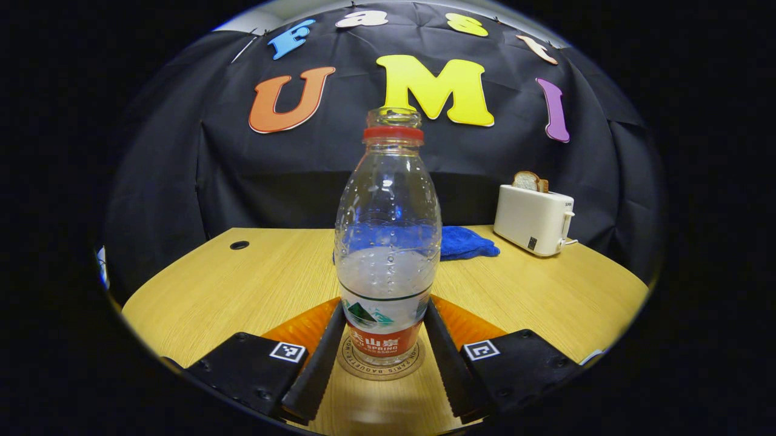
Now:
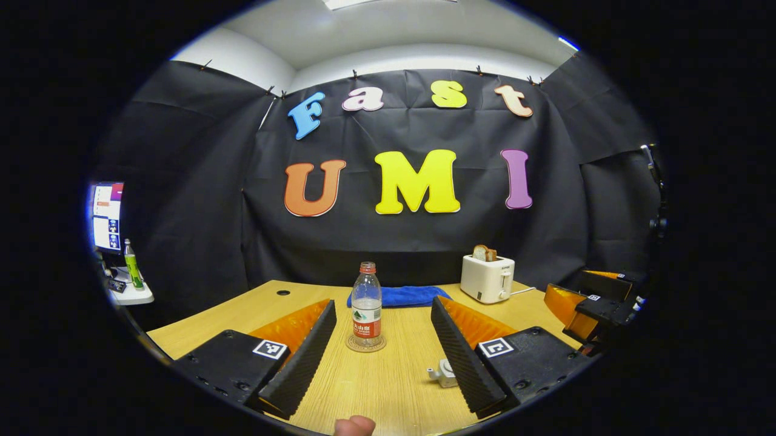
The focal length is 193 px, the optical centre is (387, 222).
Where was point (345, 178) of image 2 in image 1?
[334, 82]
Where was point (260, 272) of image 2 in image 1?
[222, 221]
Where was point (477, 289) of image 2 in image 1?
[528, 234]
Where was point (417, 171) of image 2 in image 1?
[435, 74]
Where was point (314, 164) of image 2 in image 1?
[292, 75]
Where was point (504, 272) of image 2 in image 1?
[566, 210]
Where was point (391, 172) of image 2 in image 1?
[399, 73]
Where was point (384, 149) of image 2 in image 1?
[389, 53]
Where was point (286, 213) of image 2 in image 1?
[249, 133]
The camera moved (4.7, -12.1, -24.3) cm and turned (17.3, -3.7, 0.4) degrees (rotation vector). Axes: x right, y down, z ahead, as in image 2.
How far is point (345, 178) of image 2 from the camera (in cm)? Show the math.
Match in image 1: (334, 82)
Lens distortion: too large to triangulate
Estimated depth ~ 81.3 cm
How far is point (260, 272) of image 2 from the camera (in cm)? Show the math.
Match in image 1: (222, 221)
Lens distortion: too large to triangulate
Estimated depth ~ 78.3 cm
